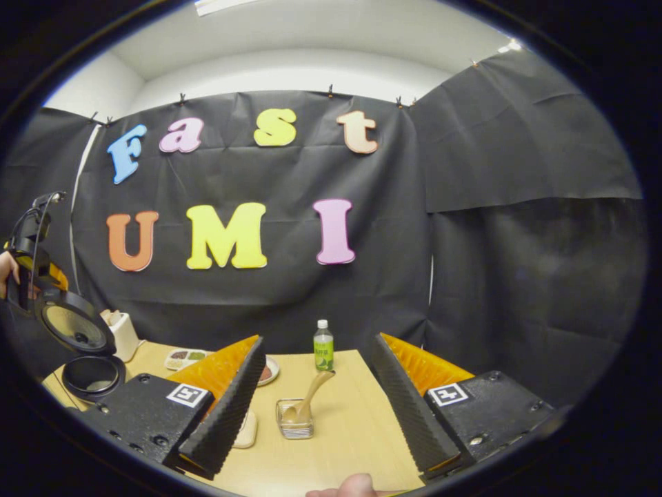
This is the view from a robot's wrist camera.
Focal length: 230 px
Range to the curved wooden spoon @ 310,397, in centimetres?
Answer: 37.7
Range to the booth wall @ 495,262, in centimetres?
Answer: 64.9
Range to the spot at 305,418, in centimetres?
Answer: 32.5
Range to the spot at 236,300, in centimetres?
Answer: 83.6
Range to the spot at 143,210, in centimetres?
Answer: 72.2
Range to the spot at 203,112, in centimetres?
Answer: 77.7
